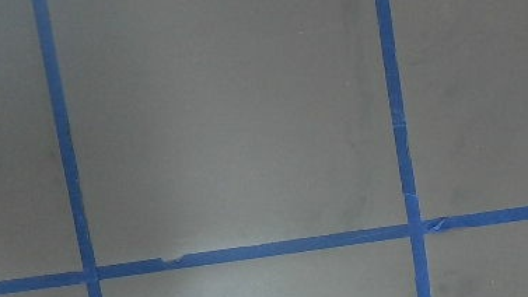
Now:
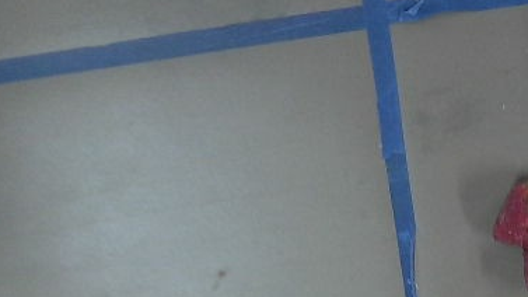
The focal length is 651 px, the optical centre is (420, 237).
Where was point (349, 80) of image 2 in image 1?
[399, 266]
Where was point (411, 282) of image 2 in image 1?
out of view
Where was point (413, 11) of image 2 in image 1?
[437, 227]
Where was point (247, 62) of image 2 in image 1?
[339, 255]
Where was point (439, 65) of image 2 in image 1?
[452, 257]
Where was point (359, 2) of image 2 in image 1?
[406, 221]
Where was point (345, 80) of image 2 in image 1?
[396, 266]
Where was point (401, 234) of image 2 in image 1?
out of view
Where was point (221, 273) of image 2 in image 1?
out of view
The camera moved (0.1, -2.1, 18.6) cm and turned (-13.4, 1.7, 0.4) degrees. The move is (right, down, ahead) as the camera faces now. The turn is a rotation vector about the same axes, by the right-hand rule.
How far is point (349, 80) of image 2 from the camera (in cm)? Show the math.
In image 1: (399, 266)
Lens distortion: small
With the camera's turn undone = (399, 266) rotated by (13.4, -1.7, -0.4) degrees = (379, 112)
Parallax in y = 112 - 80 = 32 px
Pixels from centre = 112 - 237 = -125 px
Depth = (focal length · move down - pixels from centre · move ahead) / parallax = (651 · (-2.1) - (-125) · 18.6) / 32 = (-1367.1 - (-2325)) / 32 = 957.9 / 32 = 29.9 cm
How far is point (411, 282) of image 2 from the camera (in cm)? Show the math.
In image 1: out of view, so can't triangulate
Depth by eye ≈ 32.7 cm
